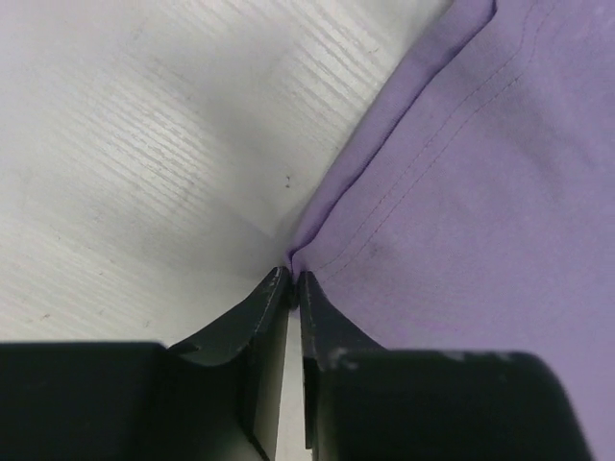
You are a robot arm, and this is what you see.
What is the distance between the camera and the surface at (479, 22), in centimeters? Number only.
11.9
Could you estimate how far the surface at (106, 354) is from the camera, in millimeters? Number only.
33
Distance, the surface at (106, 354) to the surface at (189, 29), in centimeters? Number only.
10.7
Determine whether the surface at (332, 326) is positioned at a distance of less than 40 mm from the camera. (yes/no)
no
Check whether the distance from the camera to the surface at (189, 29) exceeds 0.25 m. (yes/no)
no
